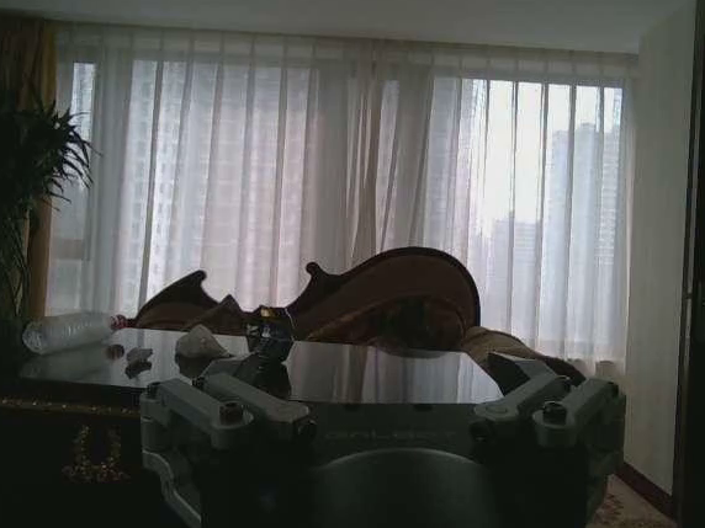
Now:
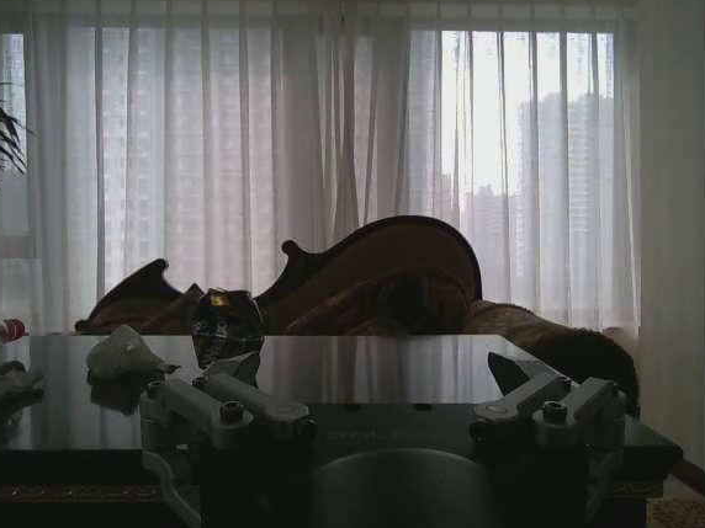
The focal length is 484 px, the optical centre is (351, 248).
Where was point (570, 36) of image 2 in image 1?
[579, 89]
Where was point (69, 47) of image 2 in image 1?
[133, 79]
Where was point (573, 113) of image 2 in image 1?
[579, 160]
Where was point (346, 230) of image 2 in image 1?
[364, 255]
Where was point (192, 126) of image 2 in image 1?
[234, 153]
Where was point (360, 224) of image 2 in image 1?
[376, 249]
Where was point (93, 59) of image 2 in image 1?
[153, 90]
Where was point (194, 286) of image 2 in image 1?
[228, 296]
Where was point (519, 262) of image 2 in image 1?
[521, 293]
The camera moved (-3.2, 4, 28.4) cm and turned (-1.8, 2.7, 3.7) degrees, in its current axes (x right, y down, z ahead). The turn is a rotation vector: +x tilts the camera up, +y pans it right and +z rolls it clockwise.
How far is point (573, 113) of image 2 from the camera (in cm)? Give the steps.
Match in image 1: (579, 160)
Lens distortion: small
Corrected for the turn = (579, 160) rotated by (1.8, -2.7, -3.7) degrees = (547, 133)
Shift in x = 547 - 573 = -26 px
Pixels from centre = 547 - 351 = 196 px
Depth = (focal length * move right - pixels from centre * move ahead) / shift = (484 * (-3.2) - 196 * 28.4) / (-26) = (-1548.8 - 5566.4) / (-26) = -7115.2 / (-26) = 273.7 cm
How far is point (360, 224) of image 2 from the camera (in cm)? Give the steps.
Match in image 1: (376, 249)
Lens distortion: small
Corrected for the turn = (376, 249) rotated by (1.8, -2.7, -3.7) degrees = (353, 233)
Shift in y = 233 - 224 = 9 px, too small to triangulate
Estimated depth: about 261.4 cm
